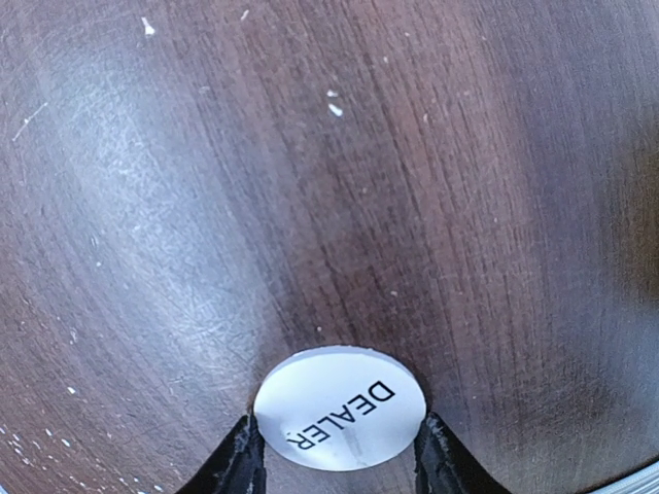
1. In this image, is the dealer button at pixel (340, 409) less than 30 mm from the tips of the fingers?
Yes
